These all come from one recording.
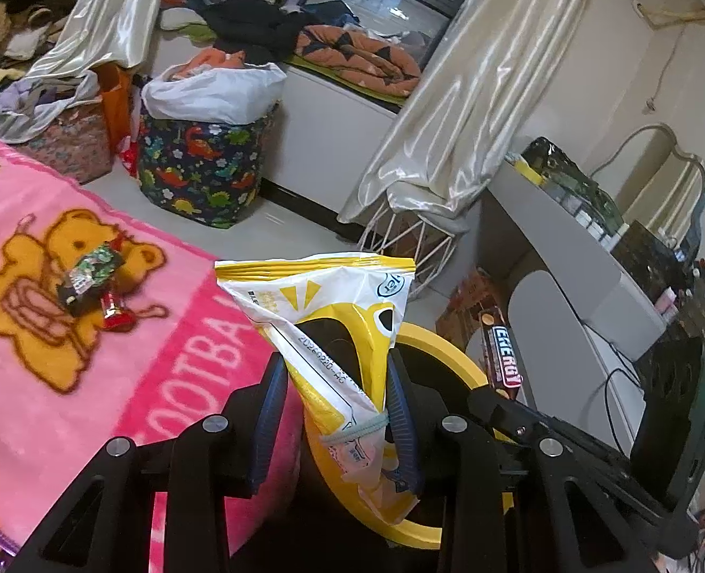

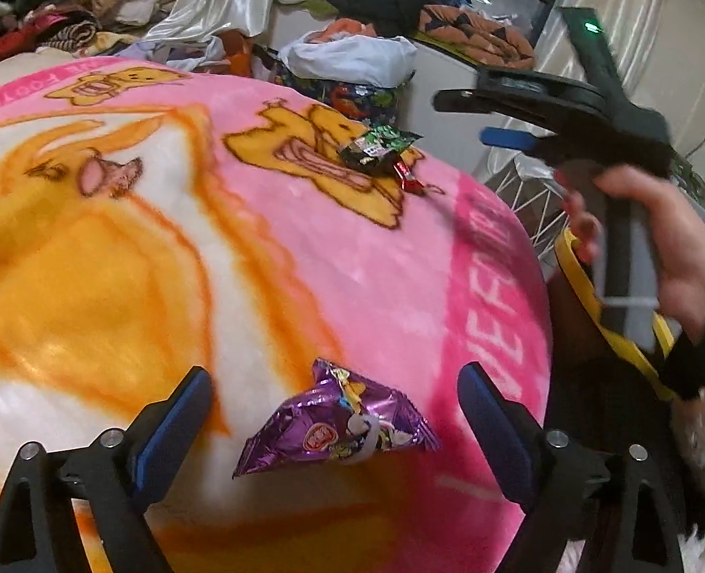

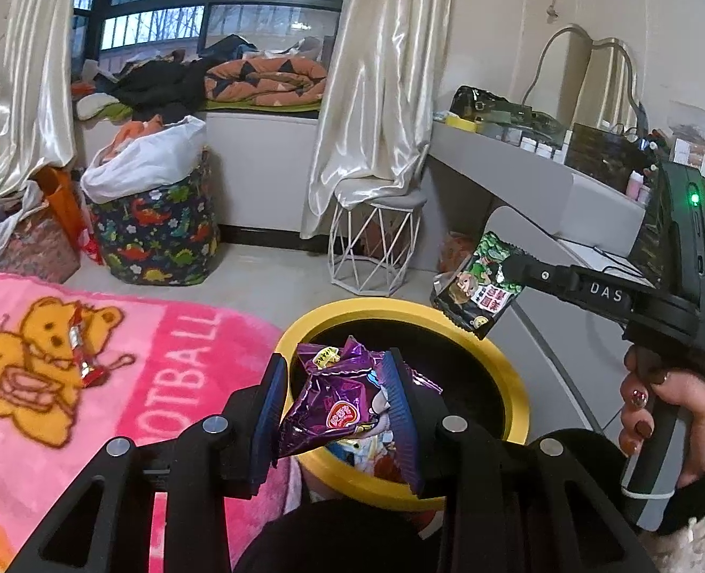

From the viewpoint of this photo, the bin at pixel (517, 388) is 316 mm away.
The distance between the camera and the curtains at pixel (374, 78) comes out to 1040 mm.
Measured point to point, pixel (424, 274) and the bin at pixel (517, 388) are 1309 mm apart.
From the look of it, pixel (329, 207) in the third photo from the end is 1499 mm from the camera.
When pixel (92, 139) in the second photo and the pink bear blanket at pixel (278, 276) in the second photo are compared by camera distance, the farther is pixel (92, 139) in the second photo.
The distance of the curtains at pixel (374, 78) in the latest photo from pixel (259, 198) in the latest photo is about 735 mm.
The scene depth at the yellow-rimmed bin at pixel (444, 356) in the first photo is 412 mm.
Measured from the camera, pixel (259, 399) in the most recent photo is 88 mm away.
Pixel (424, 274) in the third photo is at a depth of 1602 mm.
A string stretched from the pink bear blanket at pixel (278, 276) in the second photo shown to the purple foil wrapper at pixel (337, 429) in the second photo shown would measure 81 mm.
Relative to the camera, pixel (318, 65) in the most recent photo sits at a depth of 1147 mm.
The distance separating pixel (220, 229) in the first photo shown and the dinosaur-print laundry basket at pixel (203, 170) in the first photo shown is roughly 279 mm.
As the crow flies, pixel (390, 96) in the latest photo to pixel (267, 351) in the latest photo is 1036 mm.
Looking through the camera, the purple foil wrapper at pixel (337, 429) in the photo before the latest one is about 105 mm away.
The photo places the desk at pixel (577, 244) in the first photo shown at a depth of 640 mm.
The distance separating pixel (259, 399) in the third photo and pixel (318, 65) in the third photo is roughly 1432 mm.
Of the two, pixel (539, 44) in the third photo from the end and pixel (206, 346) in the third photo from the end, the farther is pixel (539, 44) in the third photo from the end.
